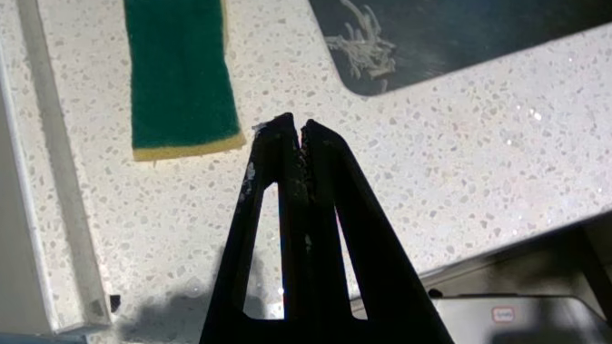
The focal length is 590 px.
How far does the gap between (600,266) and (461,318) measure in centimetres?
31.0

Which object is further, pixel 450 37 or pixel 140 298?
pixel 450 37

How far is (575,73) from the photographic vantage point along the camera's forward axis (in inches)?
13.26

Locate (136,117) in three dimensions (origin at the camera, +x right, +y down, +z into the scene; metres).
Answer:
(-0.093, -0.030, 0.315)

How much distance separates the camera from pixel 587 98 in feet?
1.090

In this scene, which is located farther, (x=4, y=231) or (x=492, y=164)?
(x=492, y=164)

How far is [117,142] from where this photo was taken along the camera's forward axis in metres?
0.314

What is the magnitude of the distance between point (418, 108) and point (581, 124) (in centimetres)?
8.7

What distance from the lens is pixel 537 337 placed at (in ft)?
3.045

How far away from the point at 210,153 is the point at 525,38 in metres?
0.397

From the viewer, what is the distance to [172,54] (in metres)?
0.328

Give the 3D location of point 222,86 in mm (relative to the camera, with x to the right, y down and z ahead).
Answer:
(-47, -47, 323)

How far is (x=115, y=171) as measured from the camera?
30.9cm

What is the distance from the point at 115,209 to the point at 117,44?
9.8cm

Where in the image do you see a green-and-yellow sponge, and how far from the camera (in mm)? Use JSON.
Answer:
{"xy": [182, 68], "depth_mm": 325}

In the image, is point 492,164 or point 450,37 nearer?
point 492,164

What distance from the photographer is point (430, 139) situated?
321 millimetres

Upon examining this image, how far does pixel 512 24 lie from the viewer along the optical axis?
1.938 feet
